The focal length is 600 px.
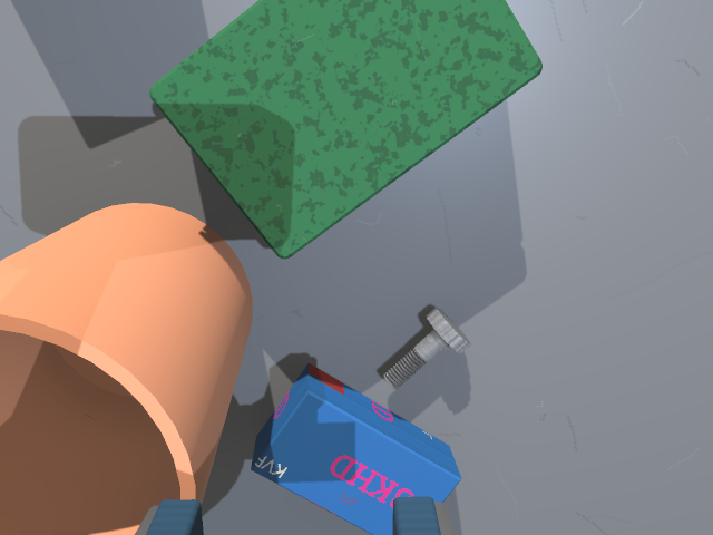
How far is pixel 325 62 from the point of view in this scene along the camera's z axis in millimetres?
170

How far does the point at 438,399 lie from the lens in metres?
0.246

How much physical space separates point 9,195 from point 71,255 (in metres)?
0.088

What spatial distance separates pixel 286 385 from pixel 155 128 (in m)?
0.108

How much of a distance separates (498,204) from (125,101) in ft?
0.452

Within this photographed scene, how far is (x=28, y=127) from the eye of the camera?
20.7 centimetres

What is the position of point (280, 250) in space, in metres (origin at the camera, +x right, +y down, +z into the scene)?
(-0.023, -0.005, 0.184)

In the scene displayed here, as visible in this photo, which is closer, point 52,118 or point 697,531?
point 52,118

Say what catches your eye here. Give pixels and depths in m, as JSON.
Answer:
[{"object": "bolt", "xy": [428, 348], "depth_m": 0.225}, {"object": "mug", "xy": [145, 333], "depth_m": 0.128}, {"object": "sponge", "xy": [338, 100], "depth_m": 0.173}, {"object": "box", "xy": [350, 453], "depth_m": 0.222}]

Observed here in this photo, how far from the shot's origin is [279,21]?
0.546ft

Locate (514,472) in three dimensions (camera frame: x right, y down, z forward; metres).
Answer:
(0.067, 0.087, 0.257)

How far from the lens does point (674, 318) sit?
0.242 meters

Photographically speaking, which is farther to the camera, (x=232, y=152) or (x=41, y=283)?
(x=232, y=152)

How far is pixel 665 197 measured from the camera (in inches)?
8.98

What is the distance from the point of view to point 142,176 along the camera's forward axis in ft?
0.701

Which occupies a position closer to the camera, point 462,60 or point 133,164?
point 462,60

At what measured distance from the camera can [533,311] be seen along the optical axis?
0.237 meters

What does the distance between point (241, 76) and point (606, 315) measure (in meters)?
0.167
